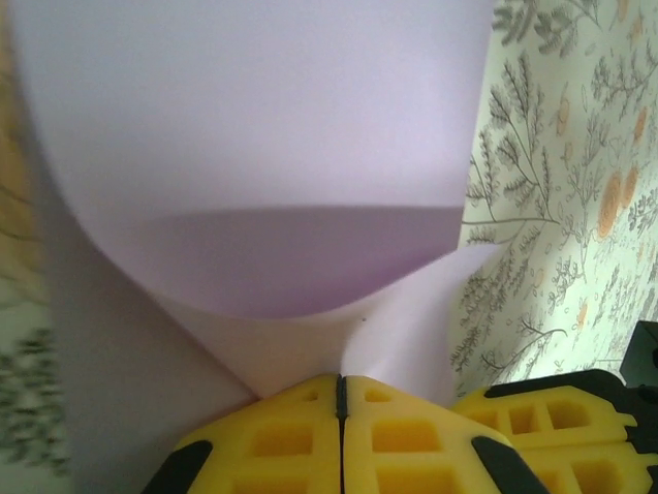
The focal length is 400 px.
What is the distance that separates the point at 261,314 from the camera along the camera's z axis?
0.251ft

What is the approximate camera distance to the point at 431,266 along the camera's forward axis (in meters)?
0.113

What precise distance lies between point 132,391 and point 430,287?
0.080m

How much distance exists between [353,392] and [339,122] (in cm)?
5.4

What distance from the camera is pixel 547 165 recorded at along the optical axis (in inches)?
6.10

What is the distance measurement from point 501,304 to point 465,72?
0.291 feet

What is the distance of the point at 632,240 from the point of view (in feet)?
0.965

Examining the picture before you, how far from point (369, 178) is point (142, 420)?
6.3 centimetres

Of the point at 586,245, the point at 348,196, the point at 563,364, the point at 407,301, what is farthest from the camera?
the point at 563,364

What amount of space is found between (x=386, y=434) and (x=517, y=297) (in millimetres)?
114

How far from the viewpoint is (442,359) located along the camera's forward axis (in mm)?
130

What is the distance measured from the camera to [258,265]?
7.4 cm

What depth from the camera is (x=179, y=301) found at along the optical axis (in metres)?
0.065

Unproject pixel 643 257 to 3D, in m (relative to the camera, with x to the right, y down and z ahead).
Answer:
(0.270, 0.009, 0.340)

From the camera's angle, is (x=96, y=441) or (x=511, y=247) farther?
(x=511, y=247)

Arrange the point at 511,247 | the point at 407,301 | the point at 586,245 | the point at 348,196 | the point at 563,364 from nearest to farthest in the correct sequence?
1. the point at 348,196
2. the point at 407,301
3. the point at 511,247
4. the point at 586,245
5. the point at 563,364

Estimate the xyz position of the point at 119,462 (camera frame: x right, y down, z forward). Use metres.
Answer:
(-0.033, 0.034, 0.064)

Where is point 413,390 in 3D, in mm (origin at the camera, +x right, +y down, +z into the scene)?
(26, 44, 122)

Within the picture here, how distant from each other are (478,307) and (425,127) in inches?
2.83

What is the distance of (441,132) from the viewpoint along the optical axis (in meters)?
0.103

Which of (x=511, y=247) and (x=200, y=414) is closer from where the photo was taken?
(x=200, y=414)

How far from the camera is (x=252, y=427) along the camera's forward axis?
0.069 m

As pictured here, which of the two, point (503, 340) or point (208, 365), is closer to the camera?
point (208, 365)
